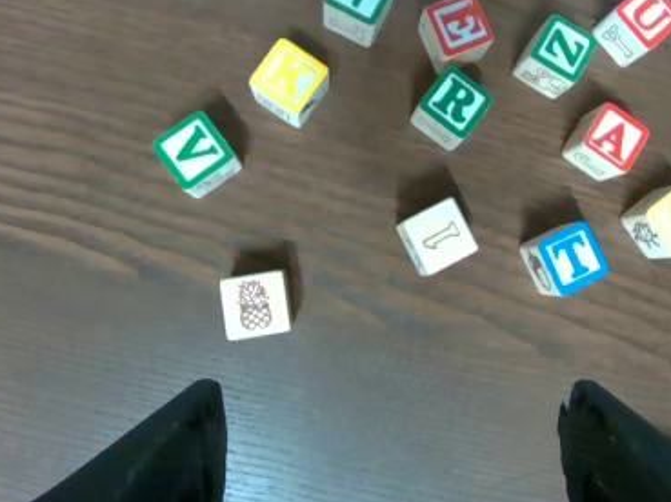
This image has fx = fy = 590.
- Is moving the gripper left a move away from the yellow cube located at (290,79)?
- no
- Is the fish-picture cube located at (197,157) farther than 29 centimetres from the gripper's fingertips by straight-line distance?
- no
- For the yellow cube located at (290,79) to reach the fish-picture cube located at (197,157), which vertical direction in the image does it need to move?
- down
- would the gripper's fingertips end up beyond the yellow cube located at (290,79) after going 10 centimetres forward?
- no
